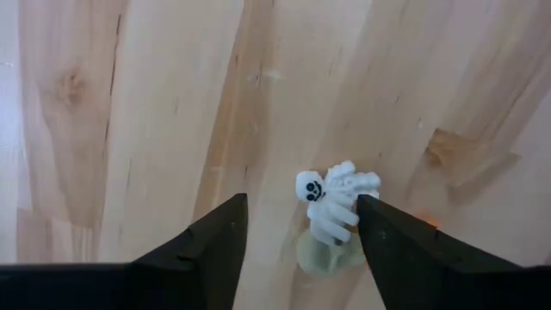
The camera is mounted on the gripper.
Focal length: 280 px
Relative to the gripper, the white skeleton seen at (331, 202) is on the right.
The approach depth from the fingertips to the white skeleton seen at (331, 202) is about 0.9 centimetres.
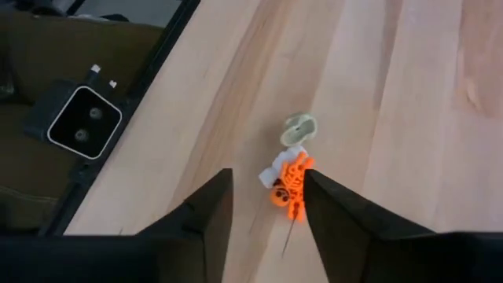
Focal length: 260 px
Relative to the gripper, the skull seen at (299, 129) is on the right.
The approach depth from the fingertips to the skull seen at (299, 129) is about 6.6 centimetres.
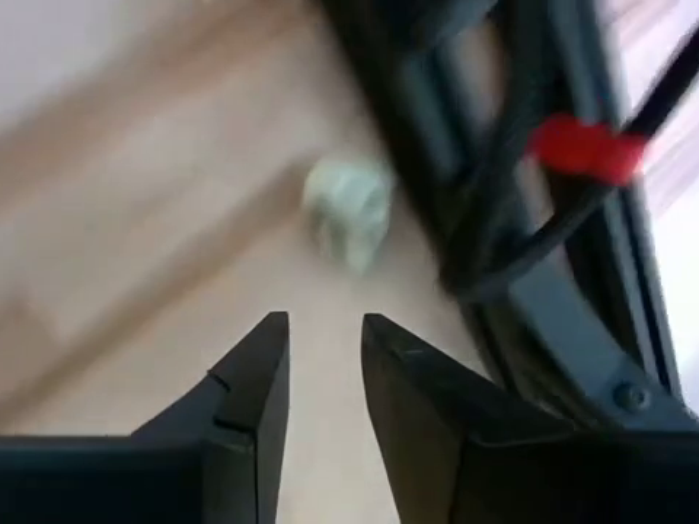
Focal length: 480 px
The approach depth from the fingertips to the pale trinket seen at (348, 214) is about 3.6 centimetres.
